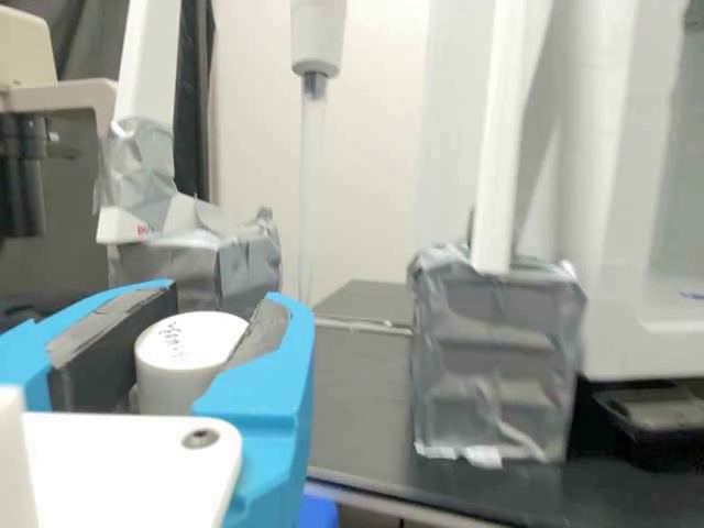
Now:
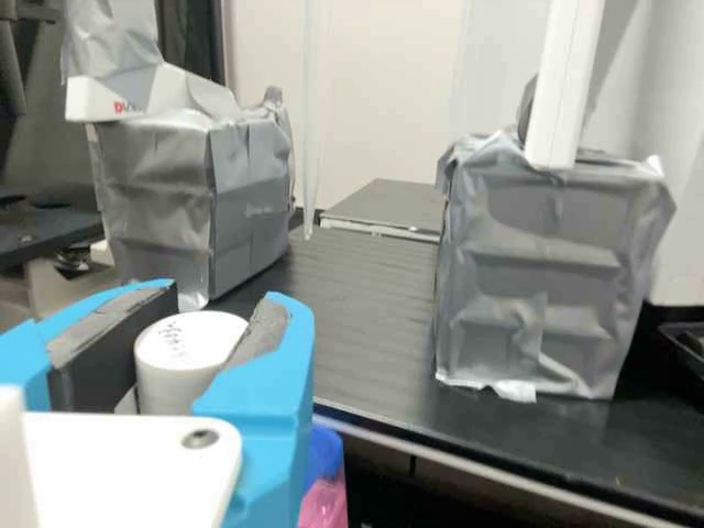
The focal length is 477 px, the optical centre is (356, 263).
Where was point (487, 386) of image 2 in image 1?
[461, 457]
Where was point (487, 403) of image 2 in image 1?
[461, 468]
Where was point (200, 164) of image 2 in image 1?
[210, 274]
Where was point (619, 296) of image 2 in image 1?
[556, 371]
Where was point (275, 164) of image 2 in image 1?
[269, 271]
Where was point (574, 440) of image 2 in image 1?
[533, 495]
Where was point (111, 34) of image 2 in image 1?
[140, 174]
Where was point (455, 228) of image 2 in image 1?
[423, 320]
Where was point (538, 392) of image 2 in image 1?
[503, 459]
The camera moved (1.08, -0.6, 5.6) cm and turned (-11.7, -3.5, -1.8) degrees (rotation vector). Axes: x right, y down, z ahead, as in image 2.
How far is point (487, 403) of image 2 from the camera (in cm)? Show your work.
In image 1: (461, 468)
Lens distortion: small
Without the rotation = (461, 468) rotated by (11.7, 3.5, 1.8) degrees = (480, 366)
Parallax in y = 366 - 403 = -37 px
Pixels from centre = 366 - 263 = 103 px
Depth = (focal length * move down - pixels from centre * move ahead) / parallax = (477 * (-0.6) - 103 * 5.6) / (-37) = (-286.2 - 576.8) / (-37) = -863 / (-37) = 23.3 cm
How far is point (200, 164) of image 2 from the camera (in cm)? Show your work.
In image 1: (210, 274)
Lens distortion: small
Without the rotation = (210, 274) rotated by (11.7, 3.5, 1.8) degrees = (240, 172)
Parallax in x = 240 - 200 = 40 px
Pixels from centre = 240 - 356 = -116 px
Depth = (focal length * move right - pixels from centre * move ahead) / parallax = (477 * 1.08 - (-116) * 5.6) / 40 = (515.16 - (-649.6)) / 40 = 1164.76 / 40 = 29.1 cm
